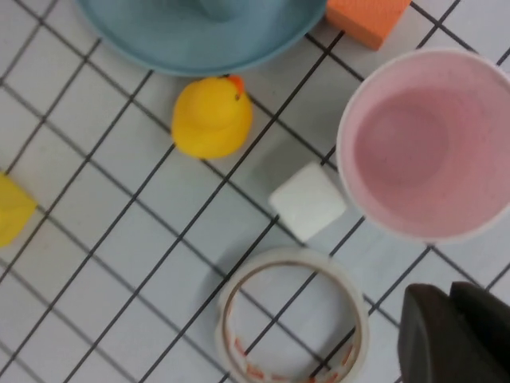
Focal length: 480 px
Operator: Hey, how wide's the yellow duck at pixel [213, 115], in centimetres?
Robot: About 4.7 centimetres.
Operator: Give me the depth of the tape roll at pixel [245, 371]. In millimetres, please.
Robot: About 301 millimetres.
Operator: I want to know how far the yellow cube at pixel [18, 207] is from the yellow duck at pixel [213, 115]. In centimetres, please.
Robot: About 15.3 centimetres.
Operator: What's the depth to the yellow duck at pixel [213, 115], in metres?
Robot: About 0.263 metres.
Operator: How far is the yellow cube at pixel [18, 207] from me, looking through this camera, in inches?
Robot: About 12.6 inches.
